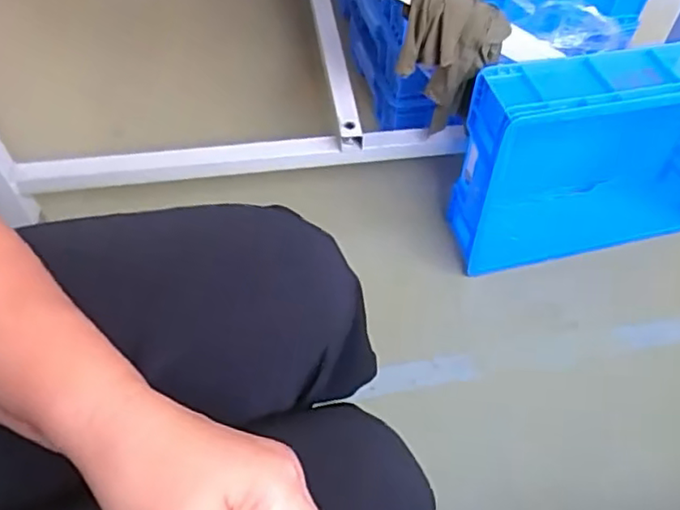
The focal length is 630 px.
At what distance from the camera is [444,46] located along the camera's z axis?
727 millimetres

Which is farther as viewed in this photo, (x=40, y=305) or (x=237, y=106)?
(x=237, y=106)

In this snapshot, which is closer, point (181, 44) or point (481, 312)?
point (481, 312)

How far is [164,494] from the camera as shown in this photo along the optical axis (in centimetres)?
26.2

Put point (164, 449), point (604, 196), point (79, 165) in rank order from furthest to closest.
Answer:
point (604, 196) > point (79, 165) > point (164, 449)

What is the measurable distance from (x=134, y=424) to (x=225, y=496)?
49mm

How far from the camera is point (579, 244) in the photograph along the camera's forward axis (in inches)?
37.14

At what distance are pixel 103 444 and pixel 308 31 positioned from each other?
50.32 inches

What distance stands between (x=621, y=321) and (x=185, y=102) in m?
1.322

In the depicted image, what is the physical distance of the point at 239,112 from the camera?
160.3 centimetres

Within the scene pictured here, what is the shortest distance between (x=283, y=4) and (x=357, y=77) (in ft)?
1.237

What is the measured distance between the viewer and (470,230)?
907mm

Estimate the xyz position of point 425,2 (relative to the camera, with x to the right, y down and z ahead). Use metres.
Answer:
(0.096, -0.284, 0.685)

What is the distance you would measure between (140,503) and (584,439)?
736 mm

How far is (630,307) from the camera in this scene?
88.3cm

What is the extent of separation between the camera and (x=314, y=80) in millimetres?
1445

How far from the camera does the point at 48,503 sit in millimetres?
376

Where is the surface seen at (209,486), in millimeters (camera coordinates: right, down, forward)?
(-52, 92, 266)

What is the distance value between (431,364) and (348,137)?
0.330 meters

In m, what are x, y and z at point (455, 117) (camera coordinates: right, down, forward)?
(0.164, -0.196, 0.877)

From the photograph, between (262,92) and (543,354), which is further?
(262,92)

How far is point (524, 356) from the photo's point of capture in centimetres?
89.5

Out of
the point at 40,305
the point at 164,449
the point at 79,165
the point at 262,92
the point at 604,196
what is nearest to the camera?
the point at 164,449
